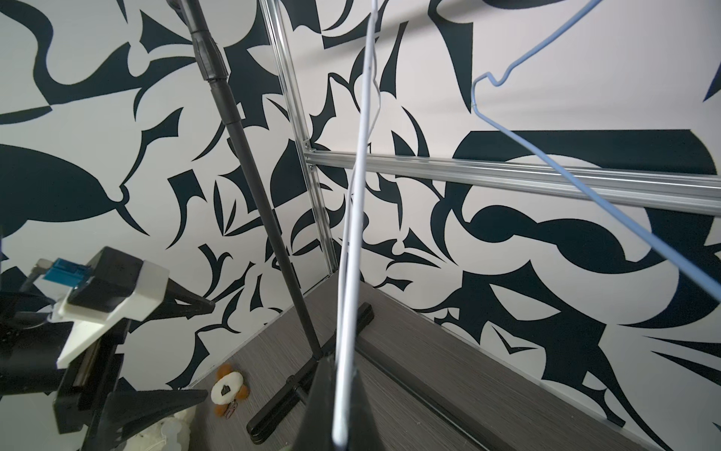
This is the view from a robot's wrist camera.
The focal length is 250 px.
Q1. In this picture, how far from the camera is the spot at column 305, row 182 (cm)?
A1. 80.7 cm

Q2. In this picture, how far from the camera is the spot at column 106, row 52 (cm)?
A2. 45.8 cm

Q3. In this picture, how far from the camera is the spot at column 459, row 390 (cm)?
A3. 52.4 cm

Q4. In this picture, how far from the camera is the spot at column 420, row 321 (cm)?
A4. 68.0 cm

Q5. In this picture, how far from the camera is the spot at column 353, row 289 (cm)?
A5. 8.4 cm

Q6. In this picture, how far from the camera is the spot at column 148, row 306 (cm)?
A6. 18.6 cm

